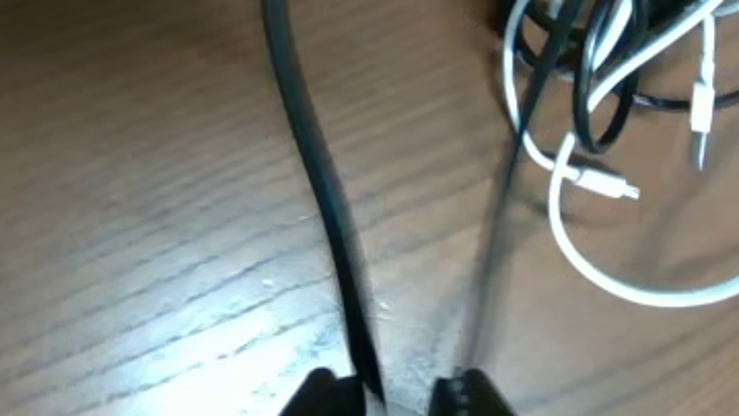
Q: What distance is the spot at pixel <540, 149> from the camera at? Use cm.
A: 22.5 cm
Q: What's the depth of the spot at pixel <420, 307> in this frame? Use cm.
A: 22.1 cm
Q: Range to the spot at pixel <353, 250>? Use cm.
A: 21.2 cm
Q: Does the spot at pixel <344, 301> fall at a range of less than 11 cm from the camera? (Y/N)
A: N
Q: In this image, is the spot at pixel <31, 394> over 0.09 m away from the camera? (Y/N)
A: Y
